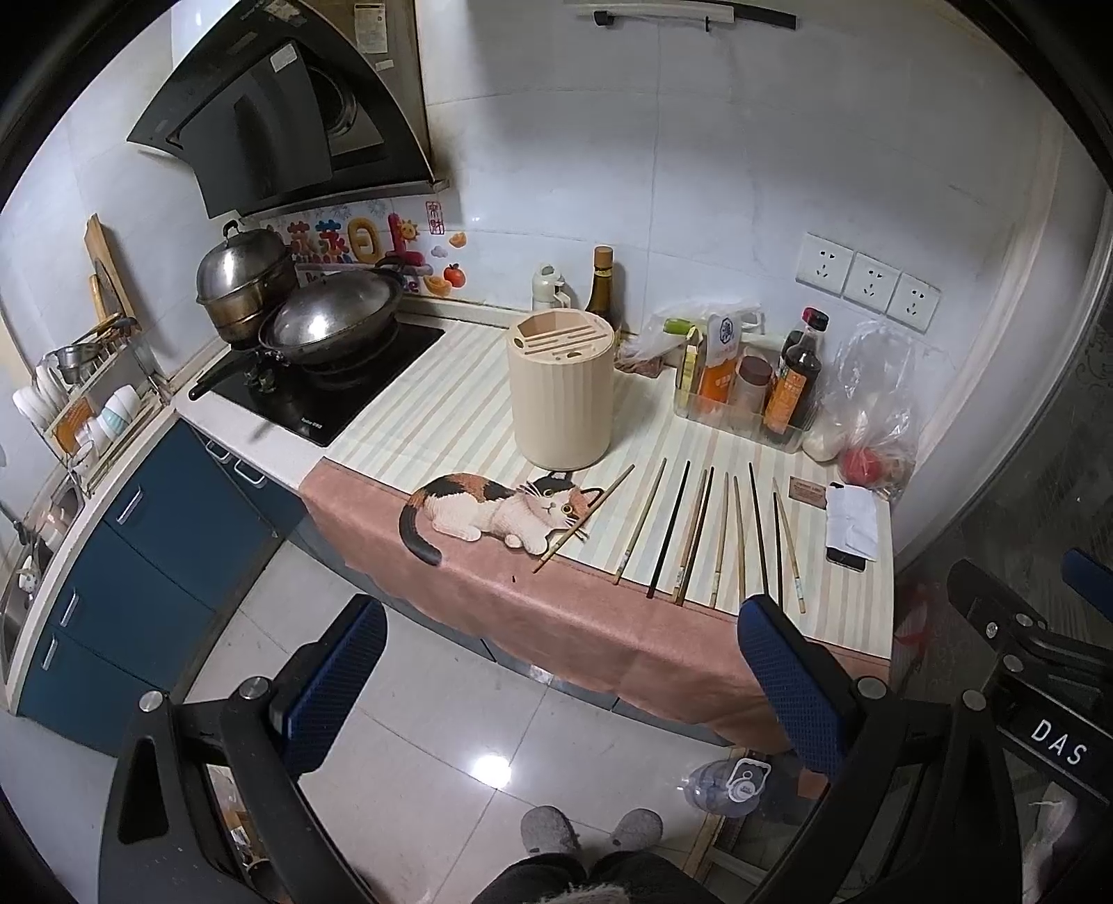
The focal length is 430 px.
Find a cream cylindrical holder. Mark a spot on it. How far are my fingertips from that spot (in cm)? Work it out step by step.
Where the fingertips would meet: pixel (558, 582), depth ≈ 13.1 cm
Cream cylindrical holder: pixel (562, 352), depth ≈ 51.8 cm
Forward = object depth − fingertip depth = 51.8 − 13.1 = 38.7 cm
Right of the fingertips ≈ 0.4 cm
Down from the fingertips ≈ -18.3 cm
Total distance = √(forward² + right² + down²) = √(38.7² + 0.4² + (-18.3)²) = 42.8 cm
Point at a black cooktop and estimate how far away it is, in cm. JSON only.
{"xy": [268, 387], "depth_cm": 80.8}
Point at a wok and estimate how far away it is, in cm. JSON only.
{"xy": [338, 315], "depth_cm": 71.9}
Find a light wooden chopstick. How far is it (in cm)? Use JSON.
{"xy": [624, 475], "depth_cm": 64.1}
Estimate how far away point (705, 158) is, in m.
0.497
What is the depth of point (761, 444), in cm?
67.6
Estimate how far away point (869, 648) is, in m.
0.433
